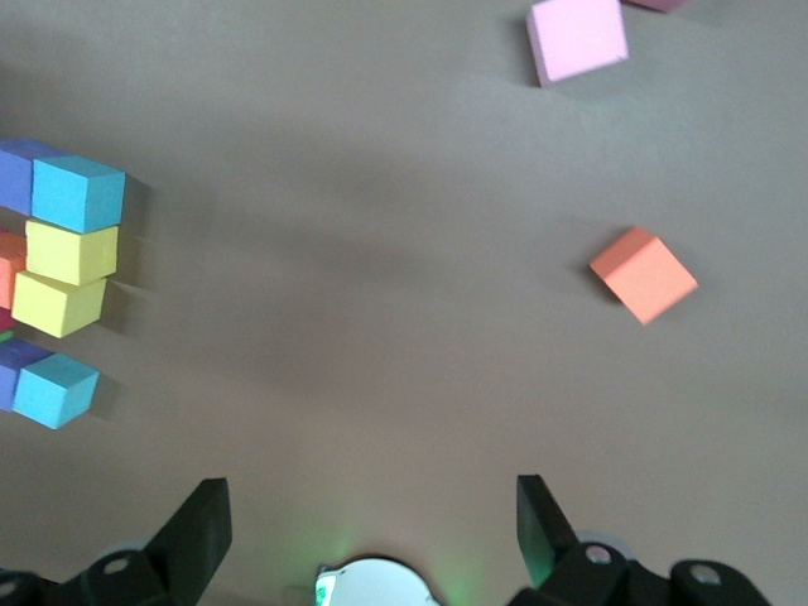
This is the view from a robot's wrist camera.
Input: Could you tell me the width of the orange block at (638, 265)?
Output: 58 millimetres
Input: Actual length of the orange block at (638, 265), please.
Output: 82 millimetres
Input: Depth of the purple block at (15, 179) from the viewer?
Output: 494 millimetres
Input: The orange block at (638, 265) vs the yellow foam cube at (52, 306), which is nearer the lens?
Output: The orange block
